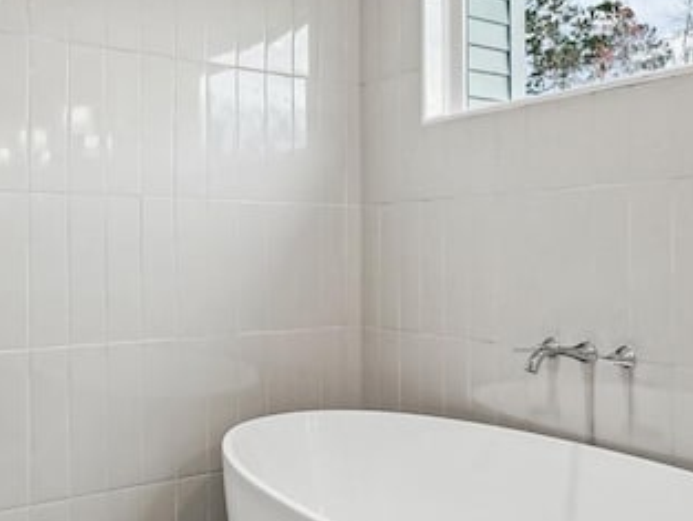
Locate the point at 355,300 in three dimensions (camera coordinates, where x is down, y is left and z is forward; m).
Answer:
(0.15, -0.03, 2.86)

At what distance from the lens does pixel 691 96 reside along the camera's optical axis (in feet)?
6.07

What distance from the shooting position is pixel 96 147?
2243 millimetres

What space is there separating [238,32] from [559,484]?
1.68 m

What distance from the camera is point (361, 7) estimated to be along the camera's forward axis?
113 inches

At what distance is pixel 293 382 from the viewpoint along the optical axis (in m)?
2.68

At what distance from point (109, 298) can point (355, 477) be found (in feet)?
2.94

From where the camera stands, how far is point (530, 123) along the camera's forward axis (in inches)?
88.3

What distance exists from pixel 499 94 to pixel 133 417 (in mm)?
1561

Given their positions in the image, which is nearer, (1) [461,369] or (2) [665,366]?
(2) [665,366]

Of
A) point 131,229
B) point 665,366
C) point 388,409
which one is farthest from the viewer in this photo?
point 388,409

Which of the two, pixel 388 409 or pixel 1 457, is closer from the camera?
pixel 1 457

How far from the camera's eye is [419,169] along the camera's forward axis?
2622 mm

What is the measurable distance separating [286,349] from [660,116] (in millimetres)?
1389

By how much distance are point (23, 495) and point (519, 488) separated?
1342mm

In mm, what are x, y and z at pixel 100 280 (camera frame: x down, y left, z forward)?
(58, 716, 2250)

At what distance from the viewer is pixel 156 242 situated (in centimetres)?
235

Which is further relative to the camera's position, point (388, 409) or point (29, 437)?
point (388, 409)

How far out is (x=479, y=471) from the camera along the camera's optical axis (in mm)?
2133

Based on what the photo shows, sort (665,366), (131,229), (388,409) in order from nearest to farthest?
1. (665,366)
2. (131,229)
3. (388,409)

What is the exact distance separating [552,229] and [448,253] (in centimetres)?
42

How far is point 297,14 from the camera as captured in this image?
106 inches

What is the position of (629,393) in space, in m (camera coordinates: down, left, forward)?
(0.34, -0.72, 1.98)
